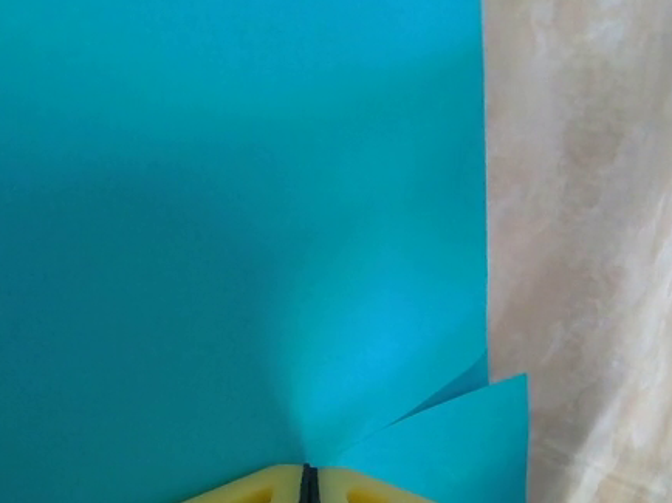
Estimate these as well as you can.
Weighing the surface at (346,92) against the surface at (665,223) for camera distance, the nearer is the surface at (346,92).
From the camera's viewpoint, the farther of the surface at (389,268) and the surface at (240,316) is the surface at (389,268).
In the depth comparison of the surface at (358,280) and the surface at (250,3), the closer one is the surface at (250,3).
